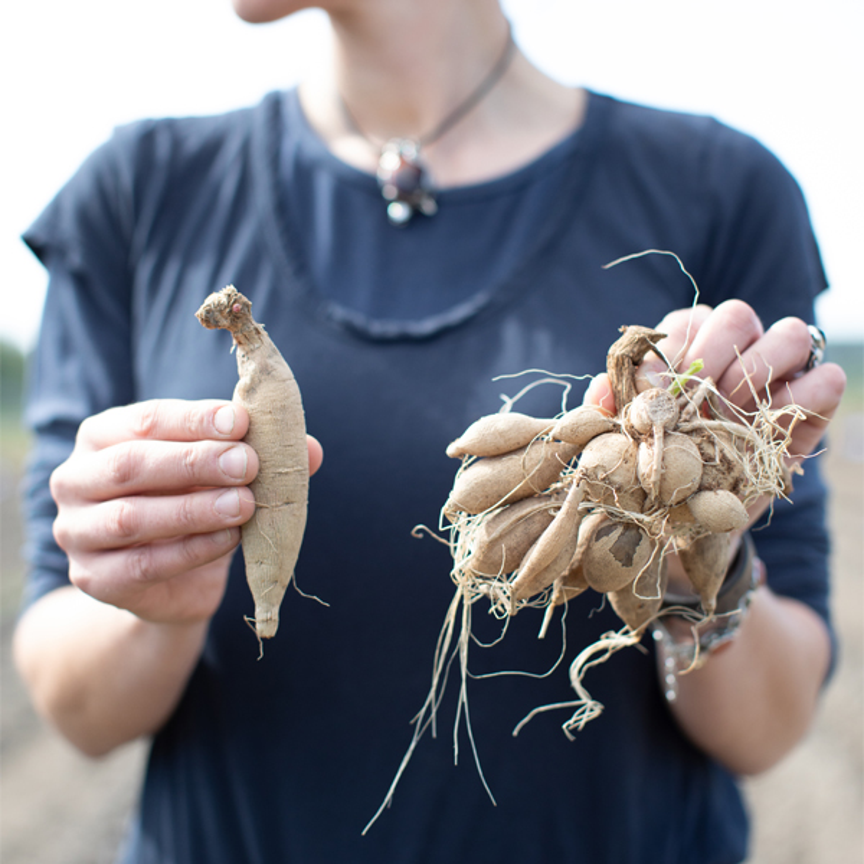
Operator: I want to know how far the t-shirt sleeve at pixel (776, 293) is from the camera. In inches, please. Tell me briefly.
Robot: Looking through the camera, the t-shirt sleeve at pixel (776, 293) is about 19.5 inches away.
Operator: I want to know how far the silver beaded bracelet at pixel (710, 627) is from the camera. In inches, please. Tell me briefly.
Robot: Looking through the camera, the silver beaded bracelet at pixel (710, 627) is about 18.2 inches away.
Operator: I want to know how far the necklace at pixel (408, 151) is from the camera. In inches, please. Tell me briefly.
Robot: Looking through the camera, the necklace at pixel (408, 151) is about 21.1 inches away.
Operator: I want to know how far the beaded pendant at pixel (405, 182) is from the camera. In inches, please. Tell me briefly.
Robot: Looking through the camera, the beaded pendant at pixel (405, 182) is about 20.6 inches away.
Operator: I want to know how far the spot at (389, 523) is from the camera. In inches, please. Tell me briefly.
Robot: Looking through the camera, the spot at (389, 523) is about 19.1 inches away.
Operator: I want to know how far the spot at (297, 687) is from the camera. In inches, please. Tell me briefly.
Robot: Looking through the camera, the spot at (297, 687) is about 19.5 inches away.
